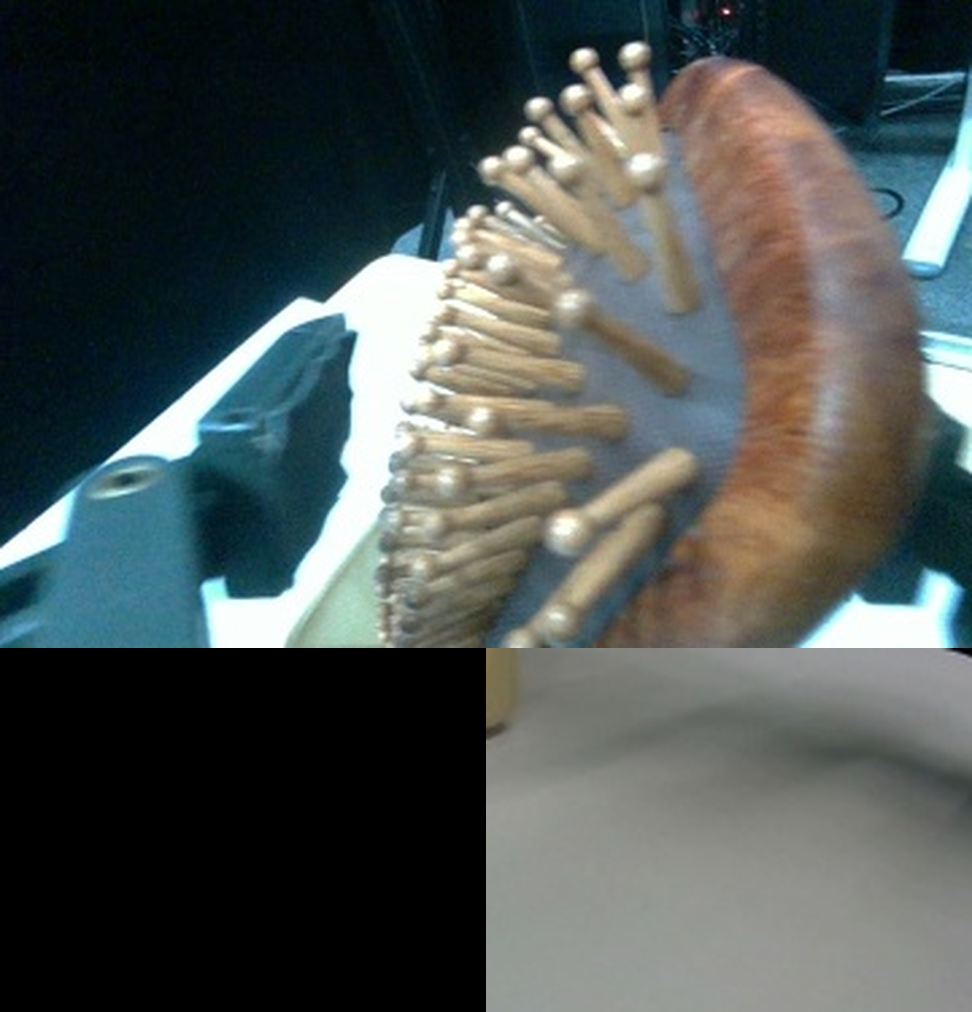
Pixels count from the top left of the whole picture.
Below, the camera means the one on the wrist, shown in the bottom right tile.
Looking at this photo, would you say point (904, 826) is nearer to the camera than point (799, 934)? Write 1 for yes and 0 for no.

0

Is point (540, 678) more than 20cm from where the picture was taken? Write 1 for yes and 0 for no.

1

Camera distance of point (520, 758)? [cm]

31.3

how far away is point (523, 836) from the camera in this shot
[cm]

26.0

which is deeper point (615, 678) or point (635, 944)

point (615, 678)

